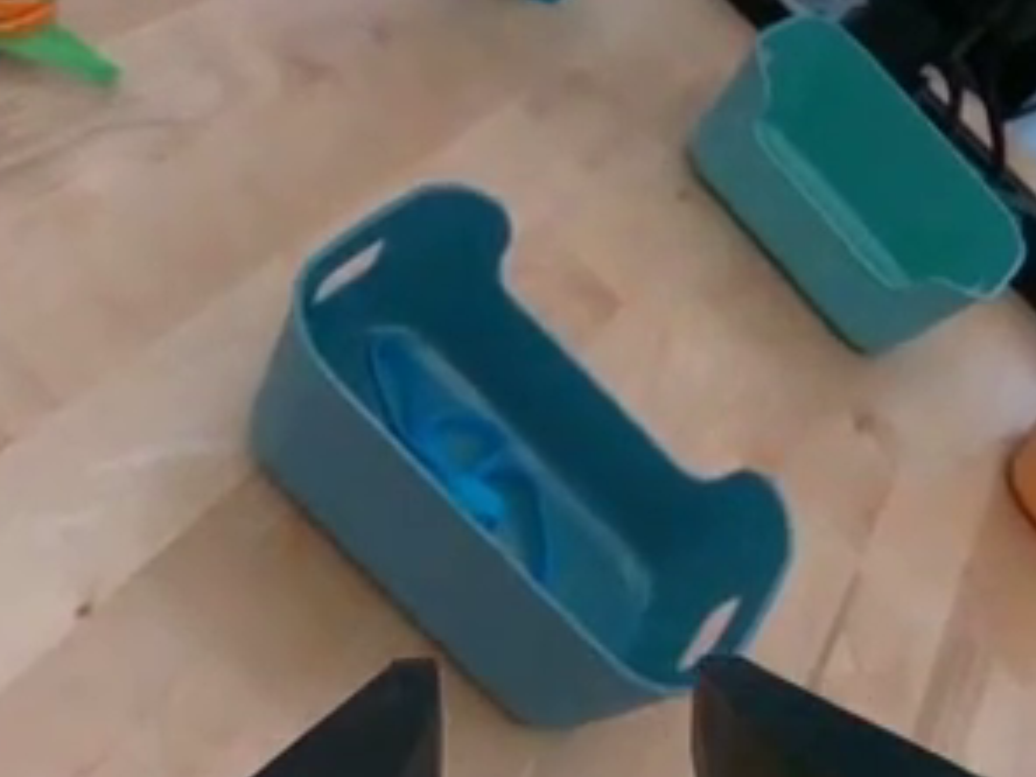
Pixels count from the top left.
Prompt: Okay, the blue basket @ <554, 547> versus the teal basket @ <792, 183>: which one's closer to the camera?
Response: the blue basket

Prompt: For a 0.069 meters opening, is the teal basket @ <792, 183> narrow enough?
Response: no

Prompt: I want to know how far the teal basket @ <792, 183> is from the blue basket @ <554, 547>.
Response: approximately 9.2 inches

